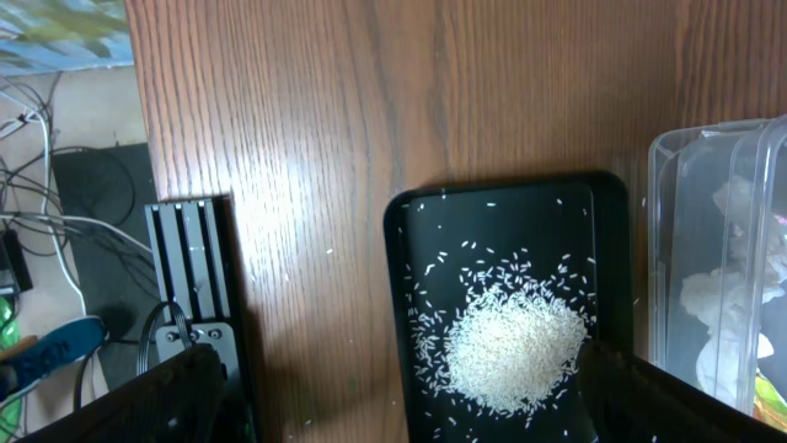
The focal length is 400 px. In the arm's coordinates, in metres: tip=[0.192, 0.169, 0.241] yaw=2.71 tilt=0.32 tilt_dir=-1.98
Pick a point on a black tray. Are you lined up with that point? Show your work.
Black tray: at (578, 227)
Going straight down, the gripper lands at: (396, 221)
Offset right in the picture ≈ 0.157 m
Offset up in the picture ≈ -0.004 m
Picture right, in the arm's axes = (cos(yaw), sin(yaw)) = (cos(2.71), sin(2.71)) = (-0.908, 0.418)
Picture up, in the arm's axes = (-sin(yaw), cos(yaw)) = (-0.418, -0.908)
Move = offset right × picture right + offset up × picture up = 0.157 × (-0.908, 0.418) + (-0.004) × (-0.418, -0.908) = (-0.141, 0.069) m
Target = tip + move = (0.192, 0.169) + (-0.141, 0.069) = (0.051, 0.238) m
Distance to move = √((-0.141)² + 0.069²) = 0.157 m
Lined up (within 0.02 m)? 0.157 ≥ 0.02, so no
